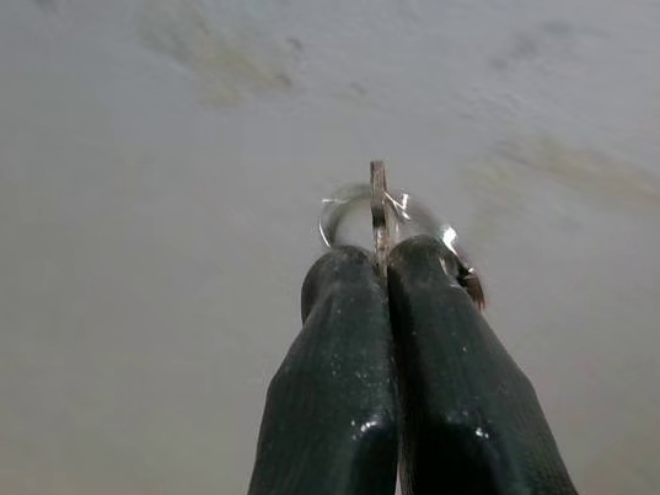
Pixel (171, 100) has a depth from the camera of 39.6 centimetres.
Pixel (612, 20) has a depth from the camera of 31.1 centimetres.
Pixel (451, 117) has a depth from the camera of 35.8 centimetres.
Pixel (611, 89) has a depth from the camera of 32.9 centimetres.
